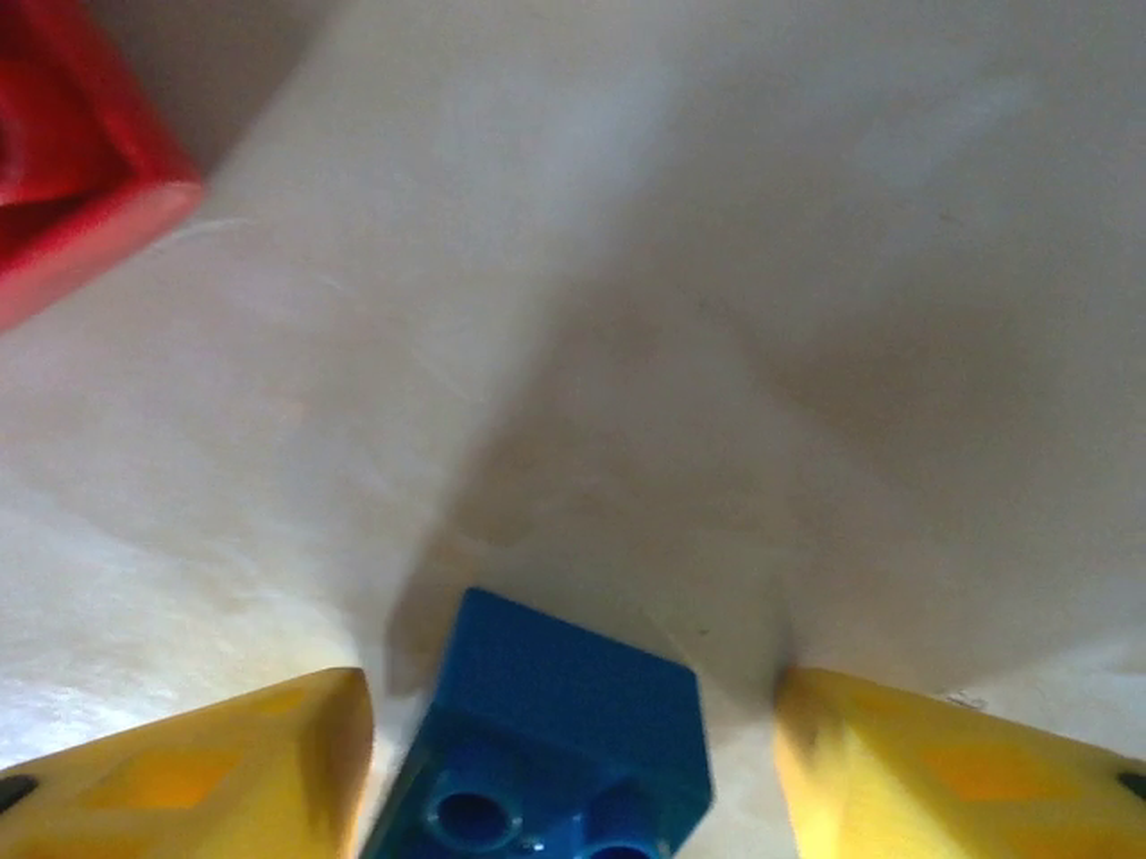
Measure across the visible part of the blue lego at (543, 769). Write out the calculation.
Real span ≈ 3.1 cm
Edges: (421, 723), (694, 828)
Span in pixels = sqrt((694 - 421)^2 + (828 - 723)^2) = 292 px
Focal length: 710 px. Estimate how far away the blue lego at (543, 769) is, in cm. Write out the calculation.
Distance from the camera = focal length * real span / span in pixels = 710 * 3.1 / 292 = 7.5 cm
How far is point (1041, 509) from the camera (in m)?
0.077
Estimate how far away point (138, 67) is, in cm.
6.4
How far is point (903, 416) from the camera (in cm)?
7.4
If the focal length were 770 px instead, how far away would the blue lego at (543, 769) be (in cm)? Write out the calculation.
Distance from the camera = focal length * real span / span in pixels = 770 * 3.1 / 292 = 8.2 cm
